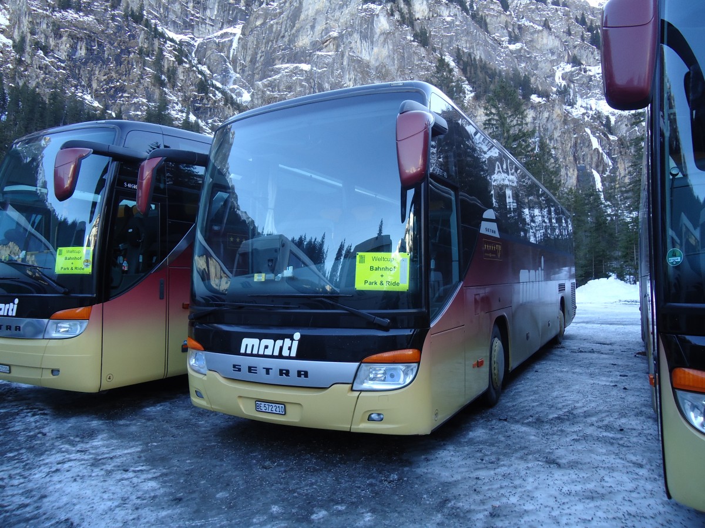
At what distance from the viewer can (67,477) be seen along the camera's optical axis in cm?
391

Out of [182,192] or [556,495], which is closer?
[556,495]

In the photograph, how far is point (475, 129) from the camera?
5.99 metres

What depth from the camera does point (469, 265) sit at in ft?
16.2

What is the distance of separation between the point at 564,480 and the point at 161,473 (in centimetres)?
290

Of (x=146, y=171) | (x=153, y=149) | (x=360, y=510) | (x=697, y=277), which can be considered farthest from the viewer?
(x=153, y=149)

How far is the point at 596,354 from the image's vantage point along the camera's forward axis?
962 cm

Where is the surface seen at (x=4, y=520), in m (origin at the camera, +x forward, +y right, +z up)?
(3.29, -2.11, -1.55)

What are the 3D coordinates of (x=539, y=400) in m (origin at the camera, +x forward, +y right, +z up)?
(6.13, 2.11, -1.55)

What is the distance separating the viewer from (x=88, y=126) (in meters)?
5.93

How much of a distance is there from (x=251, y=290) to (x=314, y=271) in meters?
0.59

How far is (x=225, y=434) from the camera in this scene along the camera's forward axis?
4980 mm

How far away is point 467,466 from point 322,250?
1.97 meters

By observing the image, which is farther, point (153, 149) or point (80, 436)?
point (153, 149)

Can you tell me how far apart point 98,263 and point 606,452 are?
491 cm

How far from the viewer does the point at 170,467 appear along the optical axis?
4113 millimetres

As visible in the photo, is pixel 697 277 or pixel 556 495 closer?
pixel 697 277

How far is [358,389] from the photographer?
3.88 meters

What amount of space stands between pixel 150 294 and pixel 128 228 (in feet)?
2.54

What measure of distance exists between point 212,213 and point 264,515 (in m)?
2.56

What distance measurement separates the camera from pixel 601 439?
4738 mm

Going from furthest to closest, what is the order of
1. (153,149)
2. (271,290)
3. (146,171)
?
(153,149) → (146,171) → (271,290)

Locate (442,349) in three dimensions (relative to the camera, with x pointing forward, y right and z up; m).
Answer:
(4.23, 0.70, -0.67)
